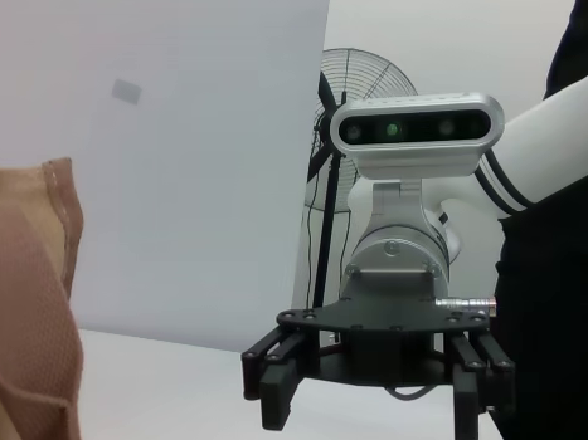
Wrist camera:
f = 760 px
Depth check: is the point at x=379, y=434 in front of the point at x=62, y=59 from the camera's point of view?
Yep
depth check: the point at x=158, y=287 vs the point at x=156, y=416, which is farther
The point at x=158, y=287
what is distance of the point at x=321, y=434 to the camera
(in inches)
25.5 inches
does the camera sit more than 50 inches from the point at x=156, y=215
Nope
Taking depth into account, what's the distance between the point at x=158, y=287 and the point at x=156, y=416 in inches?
9.2 inches
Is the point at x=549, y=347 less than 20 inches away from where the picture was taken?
Nope
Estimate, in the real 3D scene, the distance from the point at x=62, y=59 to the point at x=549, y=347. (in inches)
26.0 inches
